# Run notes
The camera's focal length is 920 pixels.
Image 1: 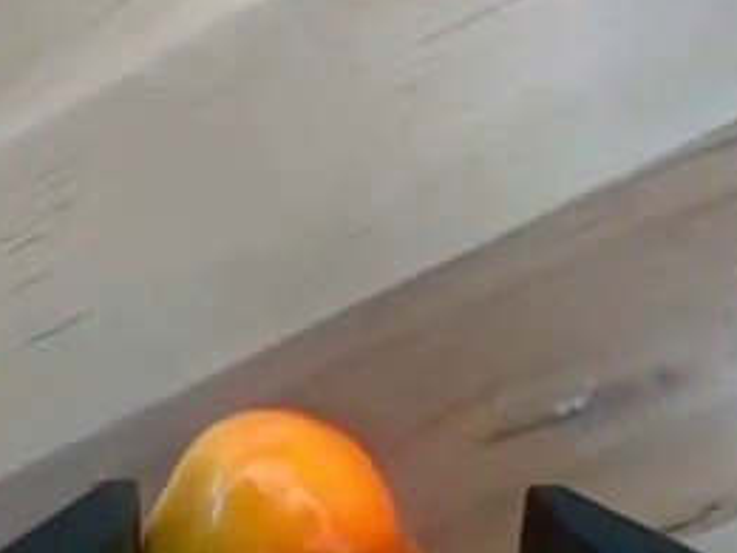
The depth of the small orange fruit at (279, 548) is 9.8 cm.
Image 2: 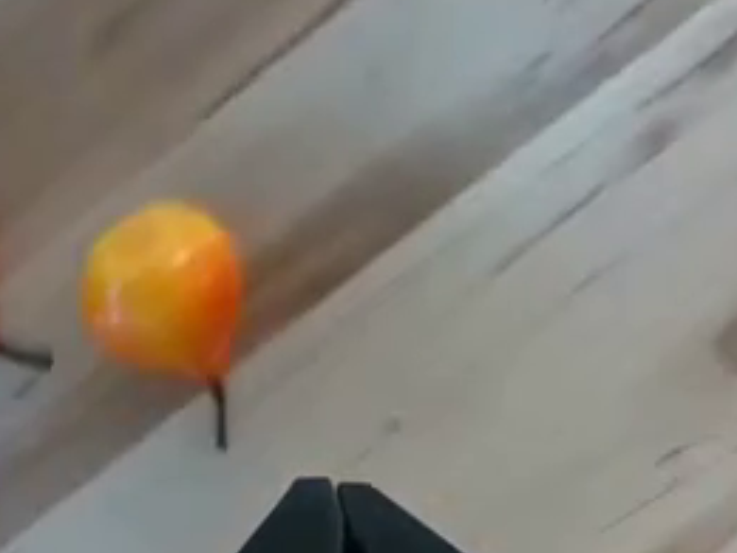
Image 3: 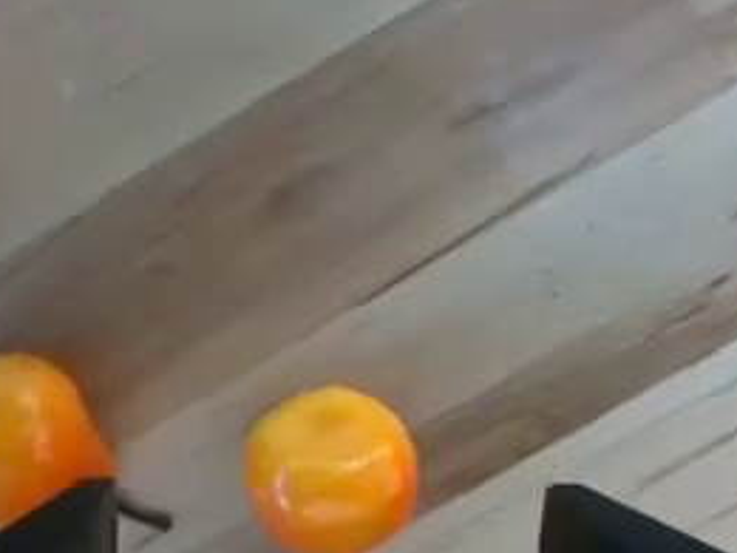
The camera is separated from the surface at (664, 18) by 18.8 cm.
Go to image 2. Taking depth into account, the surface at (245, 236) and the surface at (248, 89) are 3.0 cm apart.
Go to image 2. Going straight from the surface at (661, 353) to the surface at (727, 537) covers 4.5 cm.
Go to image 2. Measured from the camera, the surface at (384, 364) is 19.7 cm away.
